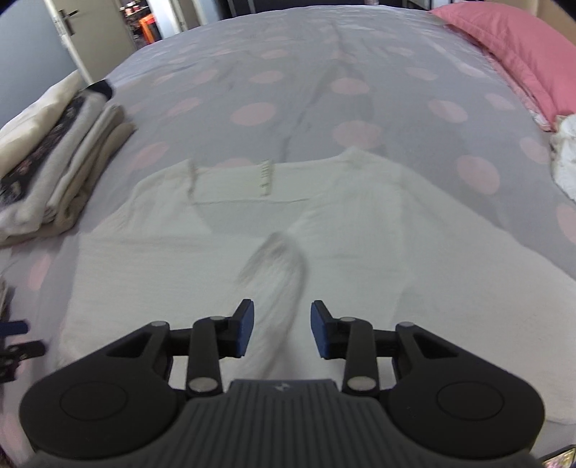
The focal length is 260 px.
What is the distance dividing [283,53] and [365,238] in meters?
0.553

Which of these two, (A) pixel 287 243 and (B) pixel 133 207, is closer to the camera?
(A) pixel 287 243

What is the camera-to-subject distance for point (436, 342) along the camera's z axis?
74 millimetres

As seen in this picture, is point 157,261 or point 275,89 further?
point 275,89

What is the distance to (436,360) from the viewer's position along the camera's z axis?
0.060 meters

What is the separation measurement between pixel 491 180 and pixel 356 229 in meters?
0.211

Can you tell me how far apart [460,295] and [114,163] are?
1.809 feet

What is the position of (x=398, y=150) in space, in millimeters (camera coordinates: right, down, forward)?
(151, -122, 318)

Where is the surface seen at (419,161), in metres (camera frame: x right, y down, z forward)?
(0.173, -0.104, 0.303)

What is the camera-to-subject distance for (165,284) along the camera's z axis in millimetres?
263

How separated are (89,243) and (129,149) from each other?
20.8cm

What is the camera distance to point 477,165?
28.7 cm

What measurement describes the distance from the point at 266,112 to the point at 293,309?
0.323 meters

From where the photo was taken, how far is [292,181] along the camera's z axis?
313mm

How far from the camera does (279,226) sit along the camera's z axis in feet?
0.926

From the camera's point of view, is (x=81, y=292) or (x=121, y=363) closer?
(x=121, y=363)

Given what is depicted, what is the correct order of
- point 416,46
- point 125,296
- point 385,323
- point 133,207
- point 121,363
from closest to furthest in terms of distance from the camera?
point 121,363
point 385,323
point 125,296
point 133,207
point 416,46

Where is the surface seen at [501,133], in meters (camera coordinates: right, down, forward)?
(0.367, -0.186, 0.315)

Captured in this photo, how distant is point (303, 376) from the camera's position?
0.664 feet

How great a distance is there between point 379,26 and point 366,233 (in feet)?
2.729

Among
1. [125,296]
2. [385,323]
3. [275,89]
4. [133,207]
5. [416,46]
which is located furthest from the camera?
[416,46]

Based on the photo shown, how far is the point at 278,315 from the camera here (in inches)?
9.15

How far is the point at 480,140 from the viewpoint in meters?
0.310
